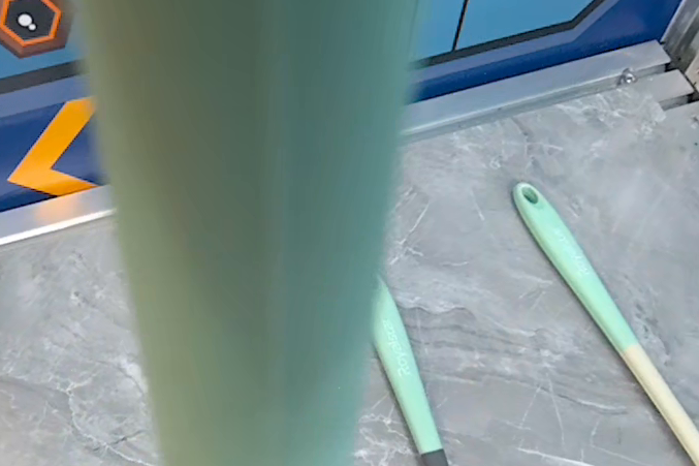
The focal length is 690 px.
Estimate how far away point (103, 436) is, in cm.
37.5
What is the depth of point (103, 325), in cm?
40.5
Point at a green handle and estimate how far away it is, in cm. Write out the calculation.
Pixel: (539, 216)
Edges: (520, 183), (624, 349)
Apparent size = sqrt((624 - 520)^2 + (349 - 183)^2) = 196 px
Actual size ≈ 11.5 cm
Distance = focal length * actual size / apparent size = 690 * 11.5 / 196 = 40.5 cm
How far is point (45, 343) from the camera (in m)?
0.40
